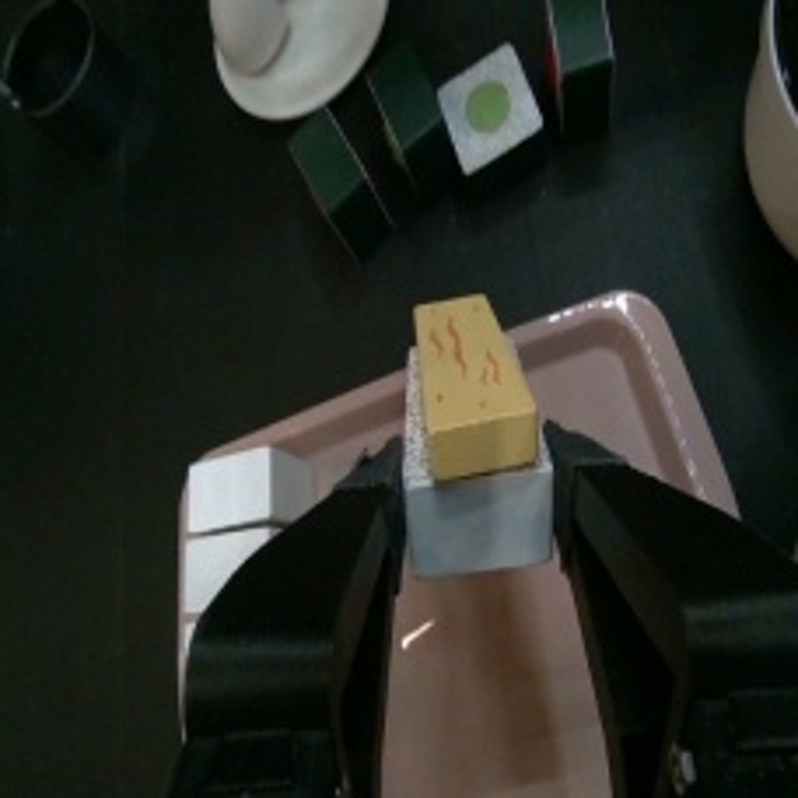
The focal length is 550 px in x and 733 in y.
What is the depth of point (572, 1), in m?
0.208
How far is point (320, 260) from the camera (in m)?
0.249
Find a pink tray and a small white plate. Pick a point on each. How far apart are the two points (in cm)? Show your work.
Pink tray: pixel (491, 726), depth ≈ 19.1 cm
Small white plate: pixel (337, 12), depth ≈ 26.6 cm
Gap across the image ≈ 23.6 cm
Depth gap = 26.6 - 19.1 = 7.5 cm
Total distance = sqrt(gap across the image^2 + depth gap^2) = sqrt(23.6^2 + 7.5^2) = 24.8 cm
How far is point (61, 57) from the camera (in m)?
0.287
